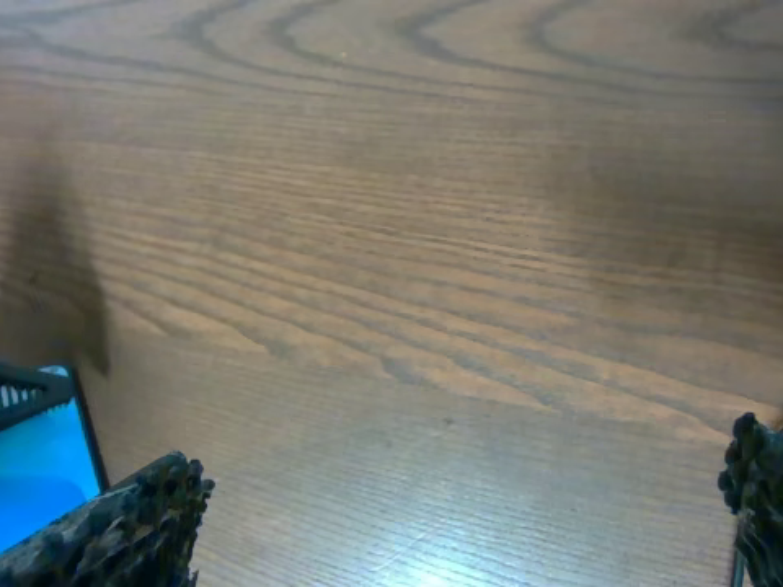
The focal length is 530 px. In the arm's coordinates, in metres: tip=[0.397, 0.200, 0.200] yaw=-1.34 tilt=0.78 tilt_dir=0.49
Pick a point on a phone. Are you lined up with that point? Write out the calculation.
Phone: at (28, 473)
Spot straight below the gripper: (536, 472)
Error right in the picture ≈ -0.304 m
Error up in the picture ≈ -0.004 m
Picture right, in the arm's axes = (cos(yaw), sin(yaw)) = (cos(-1.34), sin(-1.34)) = (0.229, -0.973)
Picture up, in the arm's axes = (-sin(yaw), cos(yaw)) = (0.973, 0.229)
Move = error right * picture right + error up * picture up = -0.304 * (0.229, -0.973) + (-0.004) * (0.973, 0.229) = (-0.074, 0.295) m
Goal = tip + move = (0.397, 0.200) + (-0.074, 0.295) = (0.323, 0.495) m
Distance to move = sqrt((-0.074)^2 + 0.295^2) = 0.304 m
Lined up (within 0.02 m)? 0.304 >= 0.02, so no
